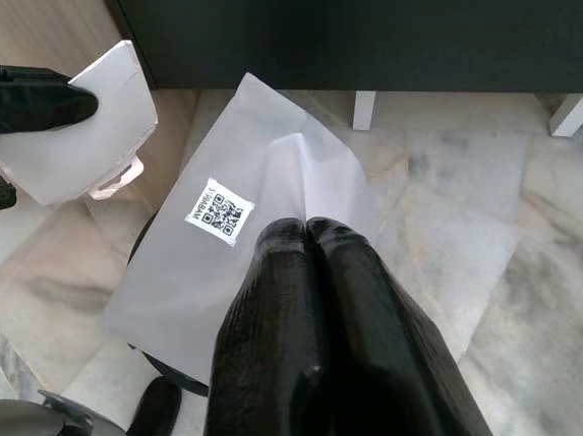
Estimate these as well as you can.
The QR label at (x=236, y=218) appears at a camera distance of 12.8 cm.
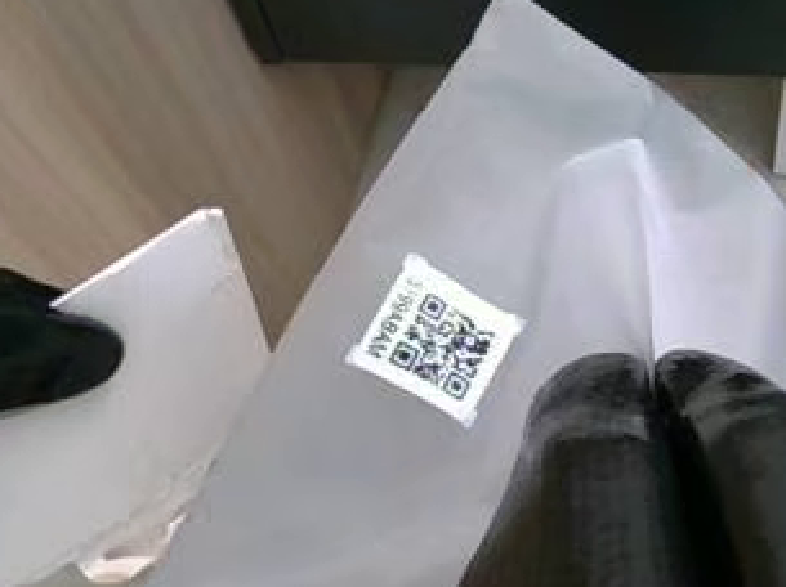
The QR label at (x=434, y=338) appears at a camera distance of 12.3 cm.
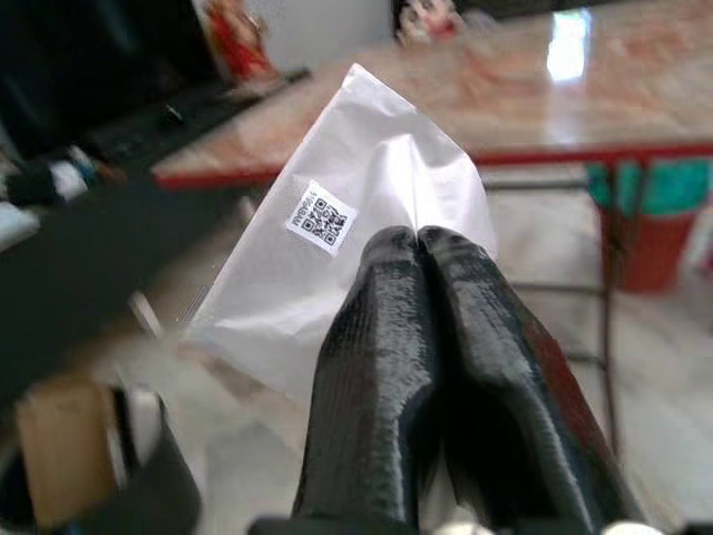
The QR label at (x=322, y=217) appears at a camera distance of 11.4 cm.
